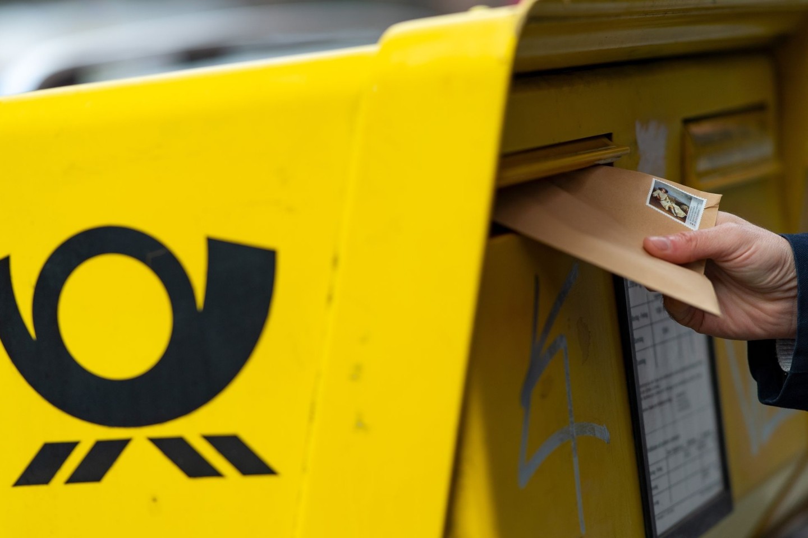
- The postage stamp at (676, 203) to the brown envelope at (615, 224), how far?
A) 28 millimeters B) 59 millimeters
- B
